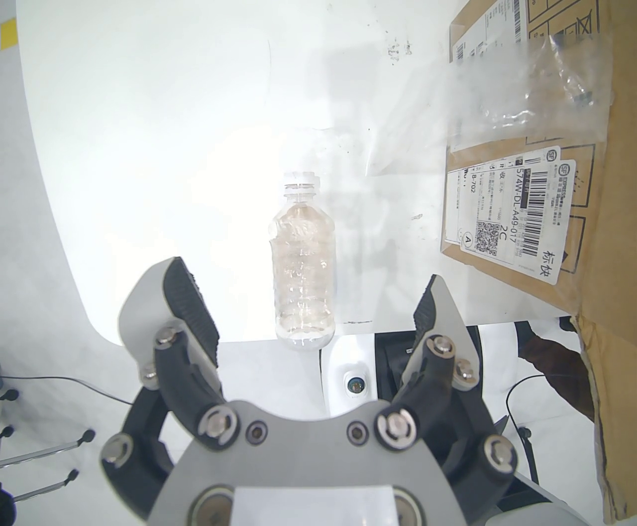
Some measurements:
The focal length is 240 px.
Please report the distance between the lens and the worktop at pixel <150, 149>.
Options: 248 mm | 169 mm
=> 248 mm
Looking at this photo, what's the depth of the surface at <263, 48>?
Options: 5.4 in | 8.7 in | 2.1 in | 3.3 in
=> 8.7 in
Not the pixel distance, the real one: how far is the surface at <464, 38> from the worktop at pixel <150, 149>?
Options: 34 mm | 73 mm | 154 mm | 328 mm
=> 328 mm
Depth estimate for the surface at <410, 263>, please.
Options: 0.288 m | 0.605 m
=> 0.288 m
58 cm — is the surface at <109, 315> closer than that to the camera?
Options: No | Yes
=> Yes
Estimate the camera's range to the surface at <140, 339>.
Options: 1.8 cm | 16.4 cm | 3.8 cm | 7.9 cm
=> 7.9 cm
